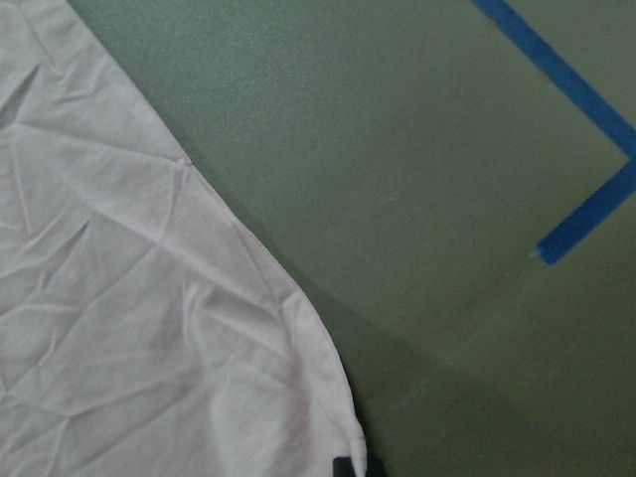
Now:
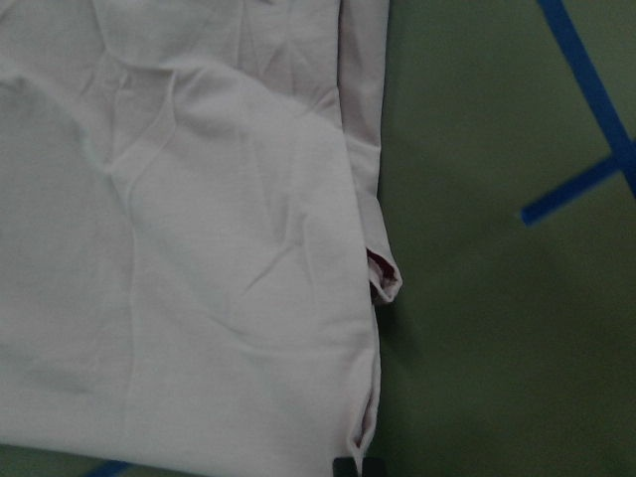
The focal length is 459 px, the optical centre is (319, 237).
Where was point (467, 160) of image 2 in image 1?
[453, 197]
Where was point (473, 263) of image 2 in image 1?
[495, 329]
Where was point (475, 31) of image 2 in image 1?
[429, 59]
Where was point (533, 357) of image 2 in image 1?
[620, 461]
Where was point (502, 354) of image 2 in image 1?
[572, 462]
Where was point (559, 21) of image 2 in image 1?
[521, 36]
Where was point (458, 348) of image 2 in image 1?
[505, 459]
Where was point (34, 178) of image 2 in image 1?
out of view
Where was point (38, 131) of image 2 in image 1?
out of view
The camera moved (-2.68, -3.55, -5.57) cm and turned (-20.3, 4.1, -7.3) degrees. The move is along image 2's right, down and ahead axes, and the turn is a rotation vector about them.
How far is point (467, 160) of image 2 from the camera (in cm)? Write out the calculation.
In image 1: (453, 197)
Lens distortion: small
Without the rotation = (453, 197) rotated by (20.3, -4.1, 7.3) degrees = (444, 41)
Parallax in y = 41 - 160 = -119 px
Pixels from centre = 41 - 237 = -196 px
Depth = (focal length * move down - pixels from centre * move ahead) / parallax = (459 * (-3.55) - (-196) * (-5.57)) / (-119) = (-1629.45 - 1091.72) / (-119) = -2721.17 / (-119) = 22.9 cm
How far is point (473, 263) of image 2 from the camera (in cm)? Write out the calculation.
In image 1: (495, 329)
Lens distortion: small
Without the rotation = (495, 329) rotated by (20.3, -4.1, 7.3) degrees = (453, 184)
Parallax in y = 184 - 263 = -79 px
Pixels from centre = 184 - 237 = -53 px
Depth = (focal length * move down - pixels from centre * move ahead) / parallax = (459 * (-3.55) - (-53) * (-5.57)) / (-79) = (-1629.45 - 295.21) / (-79) = -1924.66 / (-79) = 24.4 cm
